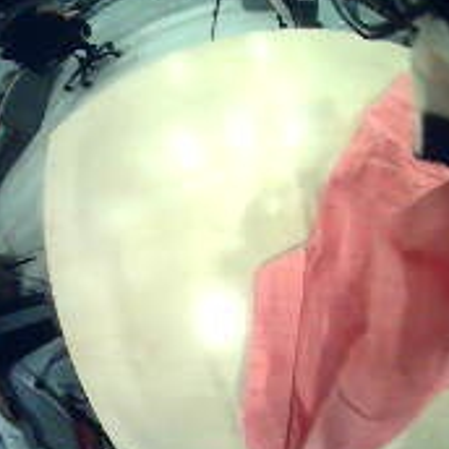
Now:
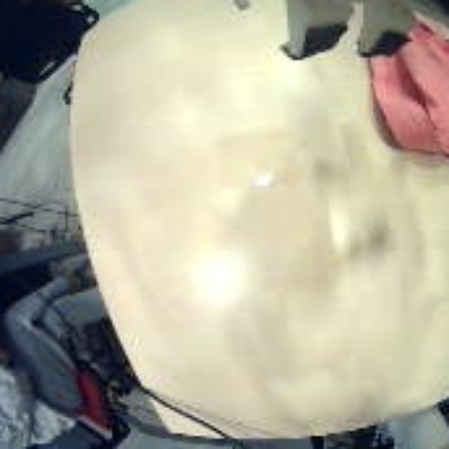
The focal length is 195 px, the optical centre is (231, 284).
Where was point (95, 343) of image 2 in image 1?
hidden
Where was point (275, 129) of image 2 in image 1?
[235, 401]
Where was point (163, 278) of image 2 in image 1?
out of view
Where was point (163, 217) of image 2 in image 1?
[149, 426]
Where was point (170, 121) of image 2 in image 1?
[143, 364]
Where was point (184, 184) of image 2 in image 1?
[162, 415]
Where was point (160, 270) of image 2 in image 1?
[151, 448]
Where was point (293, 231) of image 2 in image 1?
out of view
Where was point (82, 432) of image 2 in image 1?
out of view
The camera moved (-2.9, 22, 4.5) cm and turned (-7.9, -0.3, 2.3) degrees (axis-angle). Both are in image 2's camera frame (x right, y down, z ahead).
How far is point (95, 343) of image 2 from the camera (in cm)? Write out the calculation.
Match in image 1: hidden, so can't triangulate
Depth: about 129.5 cm
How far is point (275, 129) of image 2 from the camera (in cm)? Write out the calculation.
Match in image 1: (235, 401)
Lens distortion: too large to triangulate
Depth: about 13.7 cm
